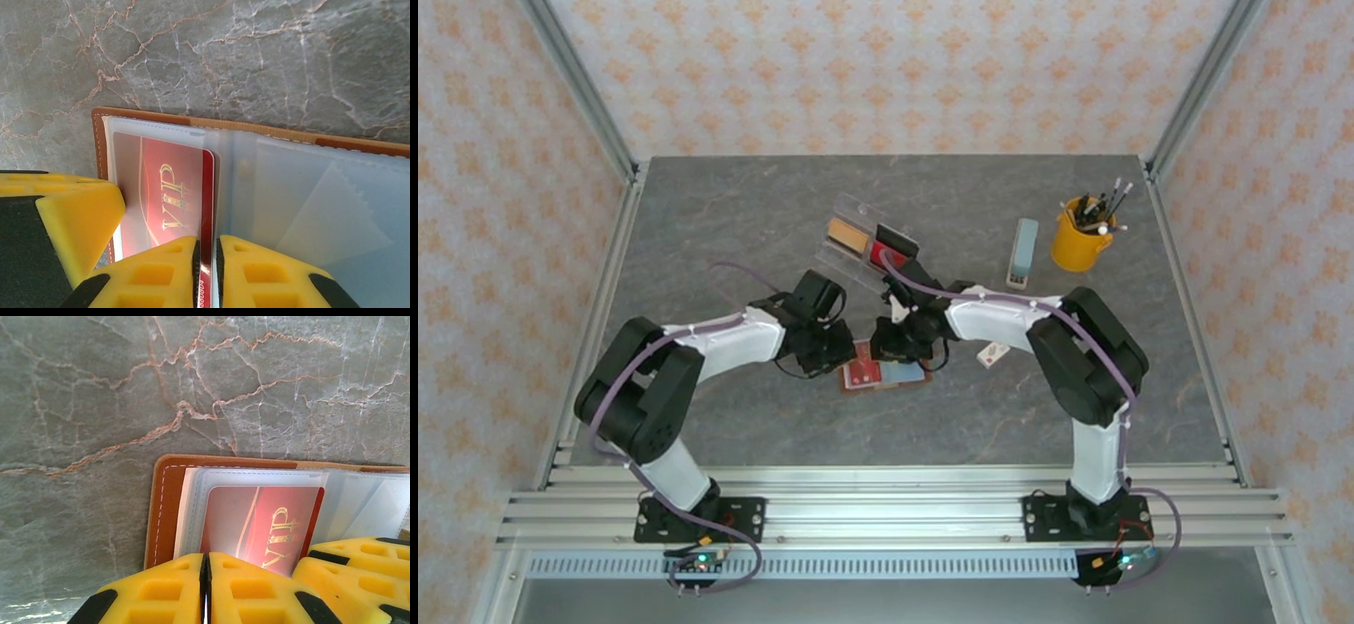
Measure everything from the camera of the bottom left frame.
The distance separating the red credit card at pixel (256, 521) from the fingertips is 1.0 inches.
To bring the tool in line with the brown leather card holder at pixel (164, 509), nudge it left.
